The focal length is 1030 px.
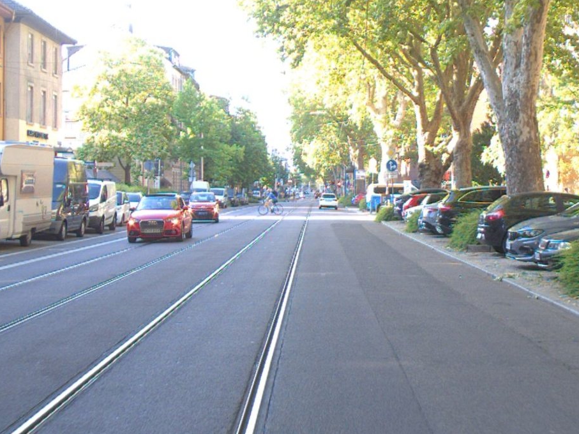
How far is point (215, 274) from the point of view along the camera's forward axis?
19244 mm

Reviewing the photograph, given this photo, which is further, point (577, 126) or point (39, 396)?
point (577, 126)

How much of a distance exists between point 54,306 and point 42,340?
134 inches

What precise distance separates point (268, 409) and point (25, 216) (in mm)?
24127

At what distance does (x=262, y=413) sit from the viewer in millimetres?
7172

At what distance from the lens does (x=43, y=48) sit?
2257 inches

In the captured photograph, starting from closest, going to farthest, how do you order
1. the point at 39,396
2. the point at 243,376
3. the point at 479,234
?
the point at 39,396
the point at 243,376
the point at 479,234

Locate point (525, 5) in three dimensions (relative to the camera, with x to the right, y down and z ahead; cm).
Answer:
(591, -504, 2542)

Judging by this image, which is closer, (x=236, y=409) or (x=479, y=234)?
(x=236, y=409)

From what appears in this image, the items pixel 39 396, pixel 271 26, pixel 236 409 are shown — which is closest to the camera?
pixel 236 409

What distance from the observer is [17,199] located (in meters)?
29.3

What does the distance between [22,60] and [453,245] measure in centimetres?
3110

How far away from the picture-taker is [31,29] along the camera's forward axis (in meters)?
54.6

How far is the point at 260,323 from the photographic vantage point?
39.6 feet

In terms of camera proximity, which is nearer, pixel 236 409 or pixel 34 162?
pixel 236 409

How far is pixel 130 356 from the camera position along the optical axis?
976cm

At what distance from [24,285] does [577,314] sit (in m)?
9.00

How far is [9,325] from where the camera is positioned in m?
12.0

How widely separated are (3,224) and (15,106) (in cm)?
2582

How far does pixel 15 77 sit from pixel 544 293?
42010 mm

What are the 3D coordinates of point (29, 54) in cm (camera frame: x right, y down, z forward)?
(-1364, -814, 5464)

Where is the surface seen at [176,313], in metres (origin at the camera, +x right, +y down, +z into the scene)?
(-1.46, 1.18, 13.48)

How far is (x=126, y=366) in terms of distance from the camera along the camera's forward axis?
9.19 meters
